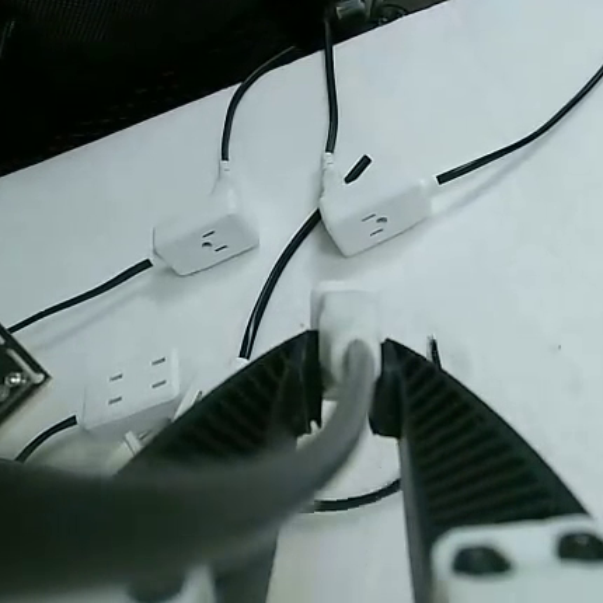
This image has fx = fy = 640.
I need the width of the white plug at (x=129, y=400). [millimetres]
31mm
From this vantage point, how far off is the white plug at (x=129, y=400) (millimetres)?
281mm
